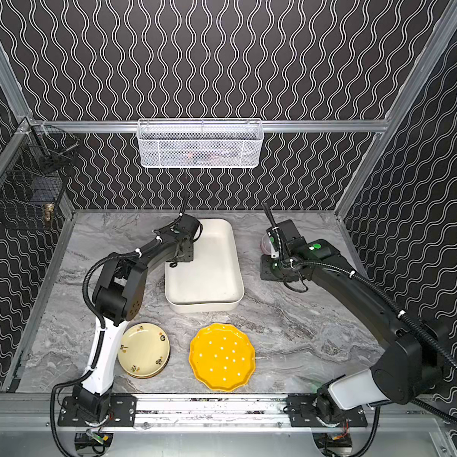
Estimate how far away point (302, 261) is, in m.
0.580
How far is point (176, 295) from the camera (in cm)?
97.9
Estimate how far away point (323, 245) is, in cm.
59.2
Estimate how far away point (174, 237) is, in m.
0.754
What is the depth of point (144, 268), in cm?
59.0
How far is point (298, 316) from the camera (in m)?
0.932
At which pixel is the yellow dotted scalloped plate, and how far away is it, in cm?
(224, 347), 85.9 cm
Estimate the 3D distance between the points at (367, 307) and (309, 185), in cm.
78.7
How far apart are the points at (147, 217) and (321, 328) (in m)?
0.777
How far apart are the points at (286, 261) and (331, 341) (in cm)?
42.9
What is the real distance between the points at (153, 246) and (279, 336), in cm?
51.1
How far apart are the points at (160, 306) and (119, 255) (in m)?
0.394
